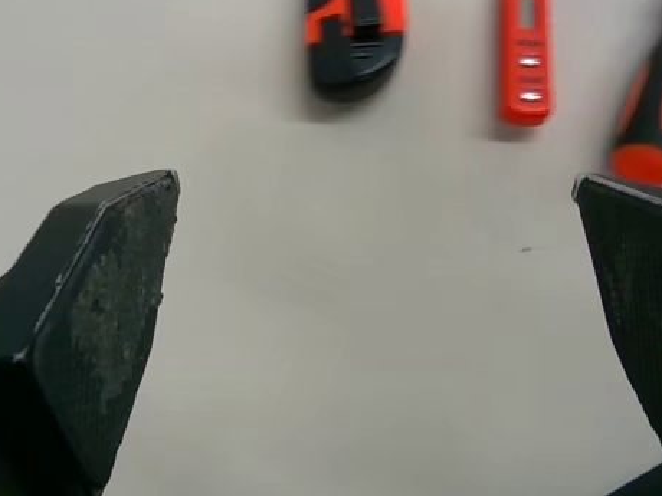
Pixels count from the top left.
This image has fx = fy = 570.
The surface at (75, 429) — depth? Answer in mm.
64 millimetres
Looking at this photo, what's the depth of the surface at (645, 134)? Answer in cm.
18.8 centimetres
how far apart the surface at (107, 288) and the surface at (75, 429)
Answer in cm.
1.6 centimetres
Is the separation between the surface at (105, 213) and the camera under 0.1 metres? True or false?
true
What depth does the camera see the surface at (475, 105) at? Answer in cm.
20.1 centimetres
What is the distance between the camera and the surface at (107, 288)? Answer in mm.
70 millimetres
